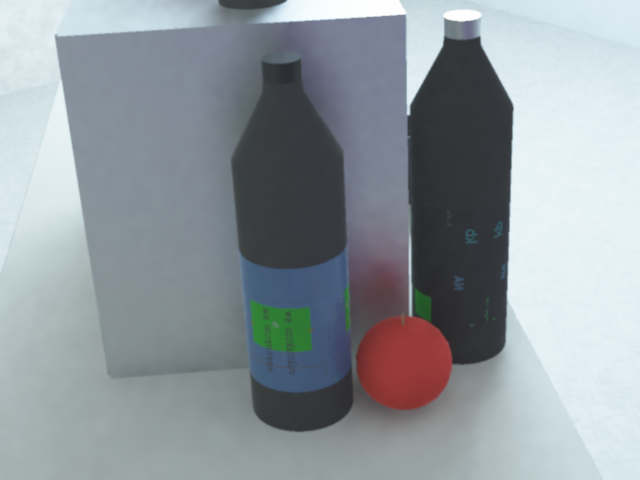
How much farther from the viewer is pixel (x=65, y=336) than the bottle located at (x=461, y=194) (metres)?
0.153
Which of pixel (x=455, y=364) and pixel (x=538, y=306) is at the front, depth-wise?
pixel (x=455, y=364)
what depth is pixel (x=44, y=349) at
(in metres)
1.069
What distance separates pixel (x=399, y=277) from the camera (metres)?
0.992
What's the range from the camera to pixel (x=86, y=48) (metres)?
0.879
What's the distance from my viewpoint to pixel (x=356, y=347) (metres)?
1.022
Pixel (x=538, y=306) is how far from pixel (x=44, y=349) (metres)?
1.937
